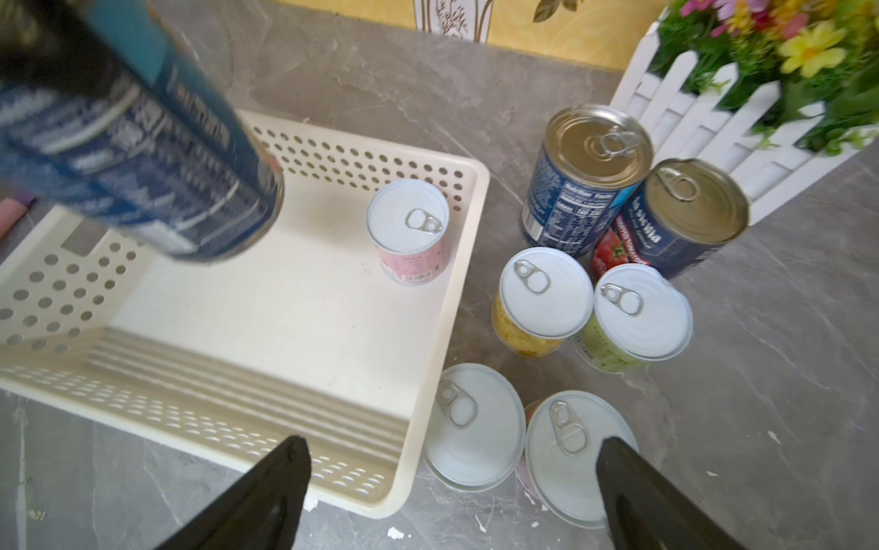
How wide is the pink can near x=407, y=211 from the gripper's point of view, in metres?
0.069
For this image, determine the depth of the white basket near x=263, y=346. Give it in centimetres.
29.2
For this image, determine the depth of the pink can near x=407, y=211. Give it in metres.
0.282
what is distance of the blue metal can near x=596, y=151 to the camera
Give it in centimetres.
24.5
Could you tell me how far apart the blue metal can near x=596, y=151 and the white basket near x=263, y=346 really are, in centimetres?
33.4
